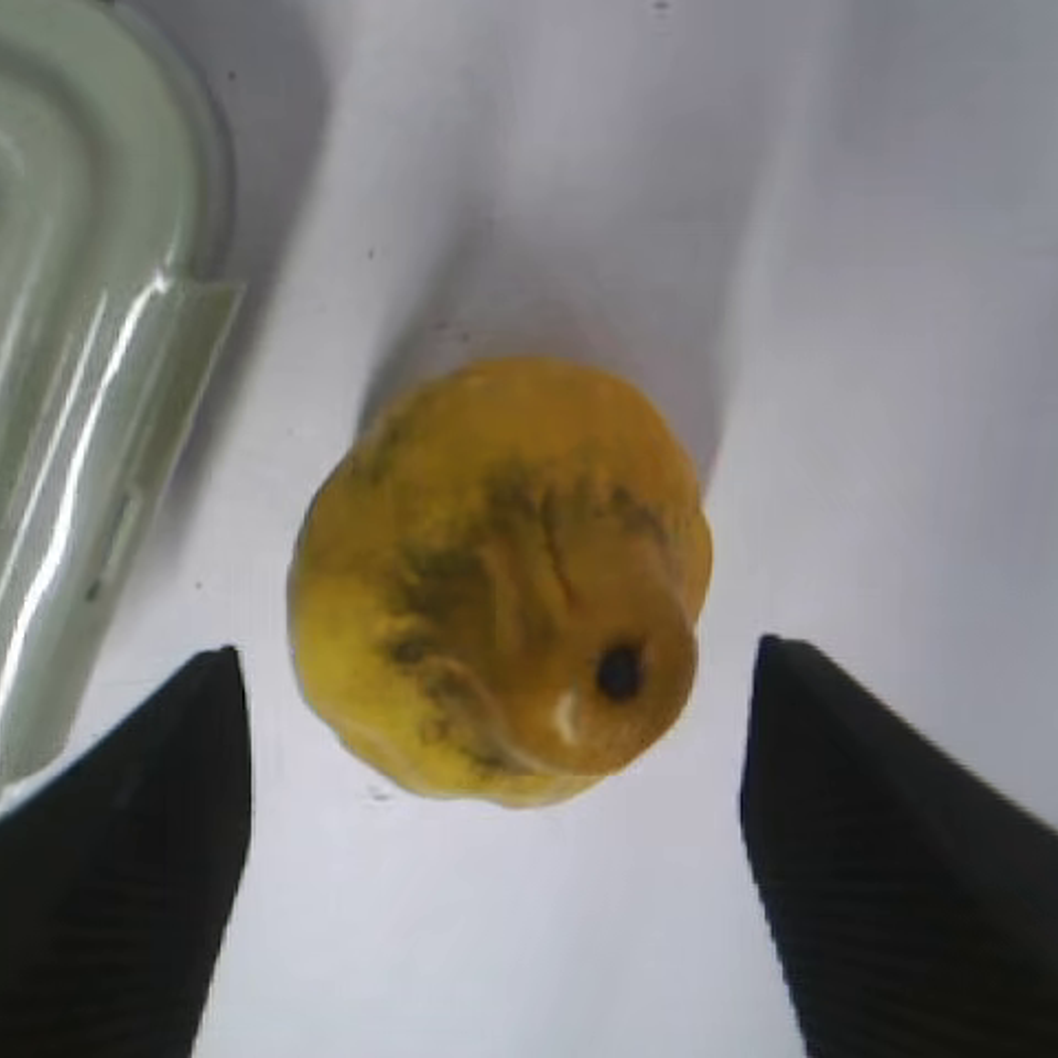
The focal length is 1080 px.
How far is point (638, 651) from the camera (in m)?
0.123
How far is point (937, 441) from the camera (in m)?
0.203
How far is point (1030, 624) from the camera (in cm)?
21.0
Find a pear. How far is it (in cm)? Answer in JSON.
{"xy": [490, 587], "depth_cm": 13.4}
